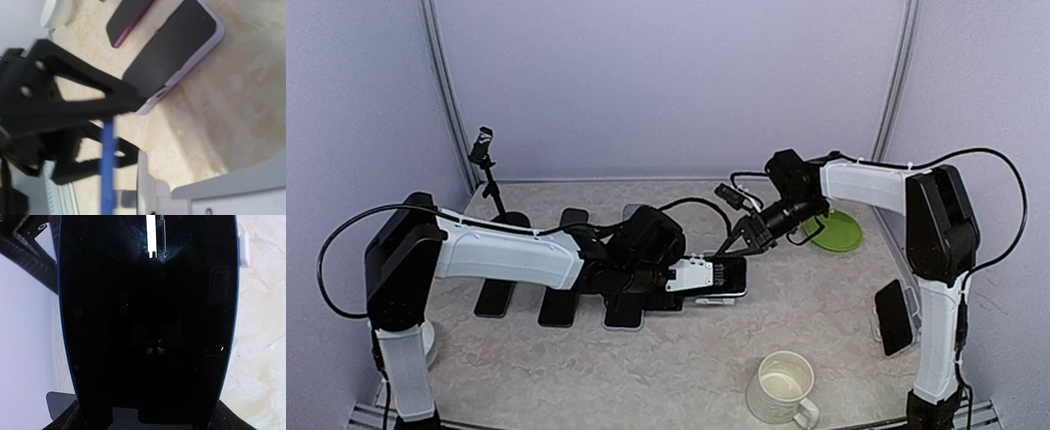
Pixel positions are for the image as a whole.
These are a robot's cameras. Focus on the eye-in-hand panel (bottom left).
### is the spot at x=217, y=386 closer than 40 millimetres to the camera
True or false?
False.

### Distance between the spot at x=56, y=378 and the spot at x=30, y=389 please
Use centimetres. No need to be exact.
10 centimetres.

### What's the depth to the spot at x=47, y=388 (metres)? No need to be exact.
0.42 metres.

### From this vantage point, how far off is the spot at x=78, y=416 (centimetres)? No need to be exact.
7 centimetres.

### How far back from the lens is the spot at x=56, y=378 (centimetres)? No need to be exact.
45 centimetres.

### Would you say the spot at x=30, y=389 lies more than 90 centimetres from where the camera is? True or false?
False.

